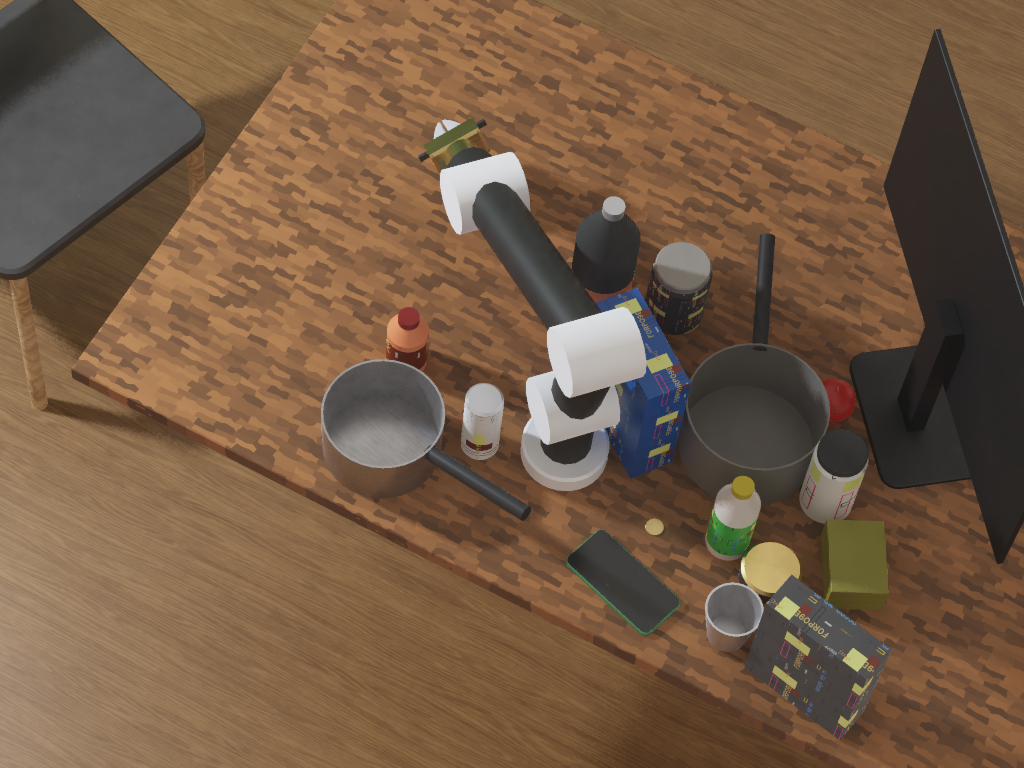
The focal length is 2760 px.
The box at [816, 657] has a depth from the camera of 3.56 m.
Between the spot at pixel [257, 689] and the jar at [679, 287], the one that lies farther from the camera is the spot at pixel [257, 689].
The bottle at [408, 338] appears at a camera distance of 3.83 m.
